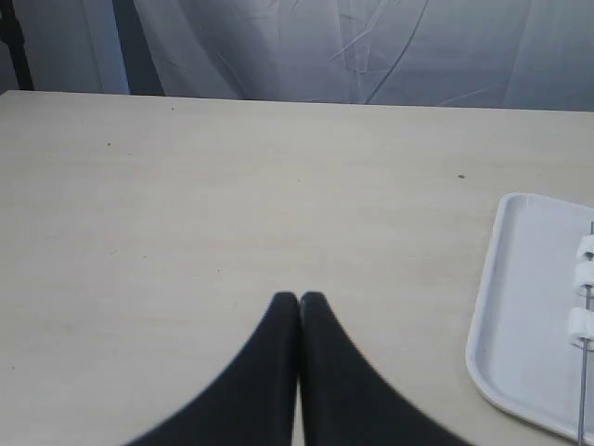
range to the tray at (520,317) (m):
0.340
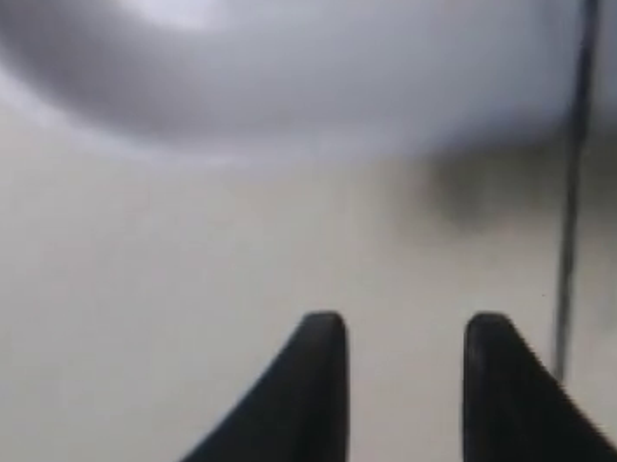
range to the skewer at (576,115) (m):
0.125
